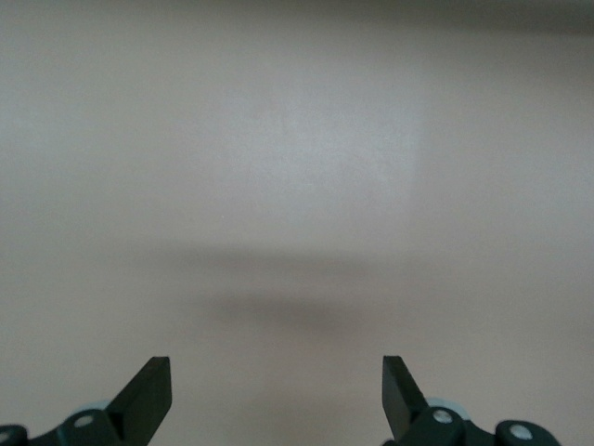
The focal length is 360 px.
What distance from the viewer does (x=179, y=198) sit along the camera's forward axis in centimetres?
53.6

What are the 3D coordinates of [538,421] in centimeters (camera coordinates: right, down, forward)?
(37.7, 30.6, 56.3)

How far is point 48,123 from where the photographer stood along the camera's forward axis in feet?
1.73

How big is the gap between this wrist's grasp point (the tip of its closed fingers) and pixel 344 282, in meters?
0.39

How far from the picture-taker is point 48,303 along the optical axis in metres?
0.55

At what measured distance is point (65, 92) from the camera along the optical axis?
1.716 feet

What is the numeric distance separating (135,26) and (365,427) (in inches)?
27.47

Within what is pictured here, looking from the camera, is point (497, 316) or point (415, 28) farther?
point (497, 316)

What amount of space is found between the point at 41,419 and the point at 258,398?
342 mm

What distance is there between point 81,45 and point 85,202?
227 millimetres

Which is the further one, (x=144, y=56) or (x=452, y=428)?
(x=144, y=56)

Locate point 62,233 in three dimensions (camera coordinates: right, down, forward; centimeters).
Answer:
(-35.9, 1.0, 53.9)

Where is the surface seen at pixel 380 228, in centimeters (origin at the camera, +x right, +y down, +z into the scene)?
(12.2, 0.2, 54.1)

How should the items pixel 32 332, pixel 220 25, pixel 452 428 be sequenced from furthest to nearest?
pixel 32 332 → pixel 220 25 → pixel 452 428

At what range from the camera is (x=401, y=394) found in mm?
120

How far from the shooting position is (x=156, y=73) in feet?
1.71

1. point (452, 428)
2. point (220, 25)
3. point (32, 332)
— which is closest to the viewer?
point (452, 428)

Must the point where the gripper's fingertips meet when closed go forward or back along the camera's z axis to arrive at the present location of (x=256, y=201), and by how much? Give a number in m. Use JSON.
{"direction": "forward", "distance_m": 0.373}

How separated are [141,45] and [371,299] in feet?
1.66

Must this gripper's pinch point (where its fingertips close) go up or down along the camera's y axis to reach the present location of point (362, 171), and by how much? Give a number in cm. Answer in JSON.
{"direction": "up", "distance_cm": 14.5}

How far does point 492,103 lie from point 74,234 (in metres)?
0.65

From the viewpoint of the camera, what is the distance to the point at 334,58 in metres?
0.52

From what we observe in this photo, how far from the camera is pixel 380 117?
0.53 m

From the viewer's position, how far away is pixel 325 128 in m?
0.53

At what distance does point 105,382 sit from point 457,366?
0.55m

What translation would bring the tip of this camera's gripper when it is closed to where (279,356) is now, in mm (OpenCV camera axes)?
(-21, 137, 390)
